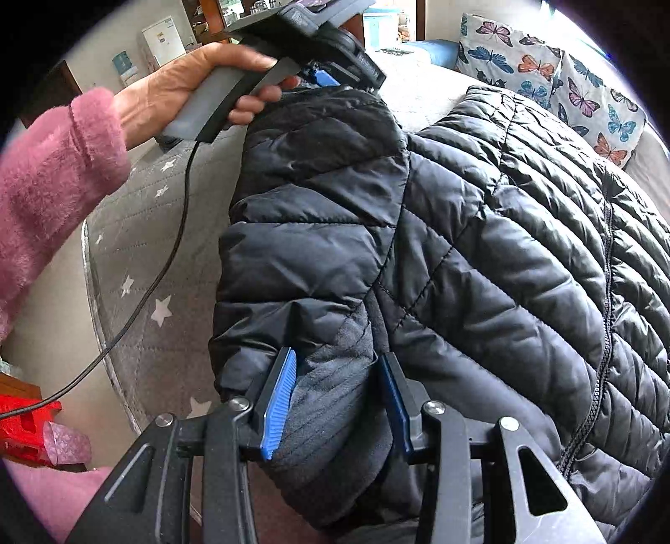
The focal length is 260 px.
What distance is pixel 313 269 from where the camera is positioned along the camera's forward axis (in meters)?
0.110

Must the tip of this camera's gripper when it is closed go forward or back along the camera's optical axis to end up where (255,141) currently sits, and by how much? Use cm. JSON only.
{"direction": "forward", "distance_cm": 2.3}

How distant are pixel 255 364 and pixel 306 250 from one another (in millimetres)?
54

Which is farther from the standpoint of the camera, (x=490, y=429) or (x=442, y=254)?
(x=442, y=254)

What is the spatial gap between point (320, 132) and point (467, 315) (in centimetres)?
13.7

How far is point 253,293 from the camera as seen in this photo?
10.9 centimetres

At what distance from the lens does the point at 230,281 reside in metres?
0.110

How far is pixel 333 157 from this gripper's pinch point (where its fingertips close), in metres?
0.112

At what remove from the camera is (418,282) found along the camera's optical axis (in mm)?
123

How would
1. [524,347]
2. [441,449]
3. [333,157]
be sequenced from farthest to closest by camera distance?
[333,157]
[524,347]
[441,449]

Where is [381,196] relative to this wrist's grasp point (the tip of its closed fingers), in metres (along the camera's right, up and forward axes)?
(0.023, 0.085, 0.000)

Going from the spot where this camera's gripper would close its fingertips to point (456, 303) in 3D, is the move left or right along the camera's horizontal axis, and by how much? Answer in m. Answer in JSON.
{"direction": "right", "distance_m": 0.058}

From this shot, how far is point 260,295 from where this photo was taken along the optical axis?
109 millimetres

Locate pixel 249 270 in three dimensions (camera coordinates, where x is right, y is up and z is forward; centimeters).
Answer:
(-3.9, 0.7, 11.0)

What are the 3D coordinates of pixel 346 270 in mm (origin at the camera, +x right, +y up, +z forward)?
(5, 7, 112)

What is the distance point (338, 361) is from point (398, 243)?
68 mm

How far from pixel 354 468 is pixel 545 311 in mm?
123

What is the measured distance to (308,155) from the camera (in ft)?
0.453

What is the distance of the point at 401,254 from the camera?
127 millimetres

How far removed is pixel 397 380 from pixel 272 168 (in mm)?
131

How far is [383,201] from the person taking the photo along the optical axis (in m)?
0.129

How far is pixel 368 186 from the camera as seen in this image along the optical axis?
0.131 m

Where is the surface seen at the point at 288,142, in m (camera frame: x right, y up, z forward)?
(-0.031, 0.093, 0.144)

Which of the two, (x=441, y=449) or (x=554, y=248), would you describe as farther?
(x=554, y=248)

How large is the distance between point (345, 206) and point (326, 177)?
0.023 m

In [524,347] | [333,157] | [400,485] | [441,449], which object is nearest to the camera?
[441,449]

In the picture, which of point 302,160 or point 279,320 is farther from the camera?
point 302,160
